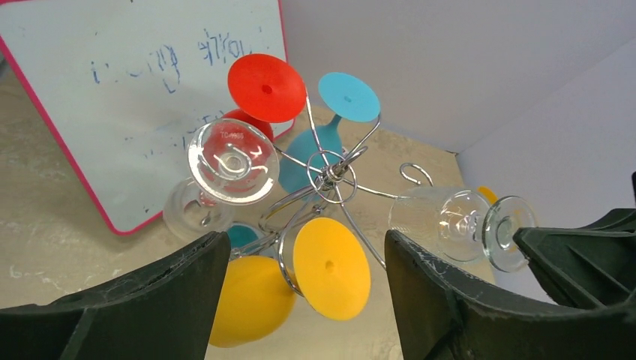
For a two-finger grasp, how wide is the red disc at (265, 85)?
Answer:
Approx. 74 mm
Depth reading at the red disc at (265, 85)?
Answer:
Approx. 300 mm
